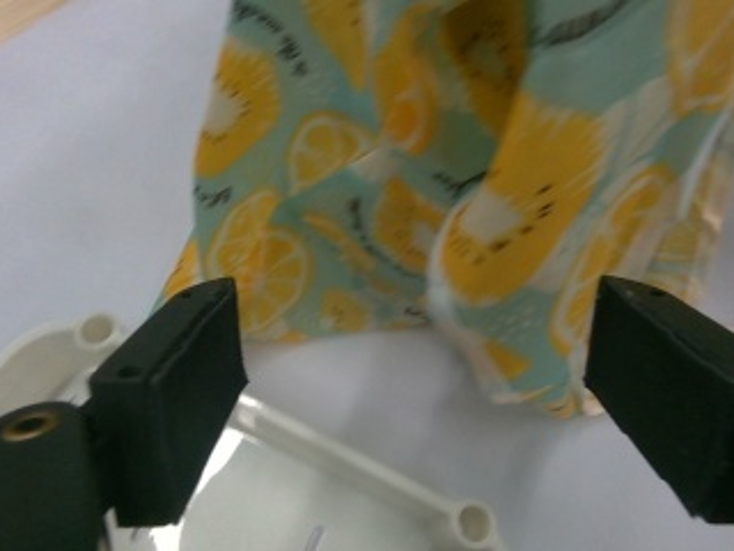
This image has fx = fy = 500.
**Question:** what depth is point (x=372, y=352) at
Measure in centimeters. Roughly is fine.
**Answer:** Roughly 24 cm from the viewpoint.

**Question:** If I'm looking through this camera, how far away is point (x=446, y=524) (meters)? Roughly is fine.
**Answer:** The camera is 0.18 m from point (x=446, y=524).

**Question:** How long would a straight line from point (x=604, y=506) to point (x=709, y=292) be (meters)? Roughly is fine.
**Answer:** Best guess: 0.16 m.

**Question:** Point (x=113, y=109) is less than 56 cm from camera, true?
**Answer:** Yes.

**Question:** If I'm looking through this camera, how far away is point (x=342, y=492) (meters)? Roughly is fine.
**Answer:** Its depth is about 0.21 m.

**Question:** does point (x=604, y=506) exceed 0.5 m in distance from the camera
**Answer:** No.

